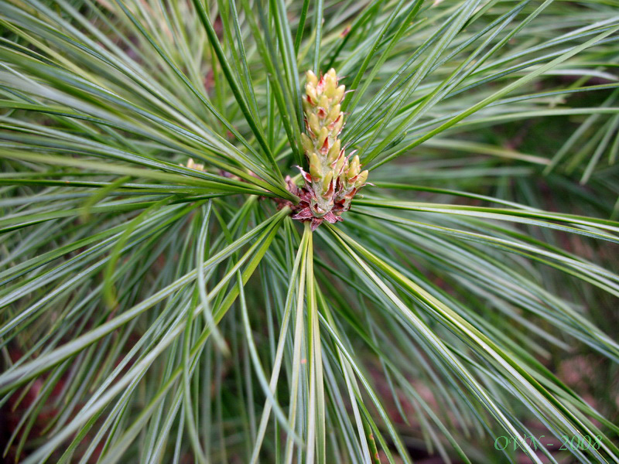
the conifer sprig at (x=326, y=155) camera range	13cm
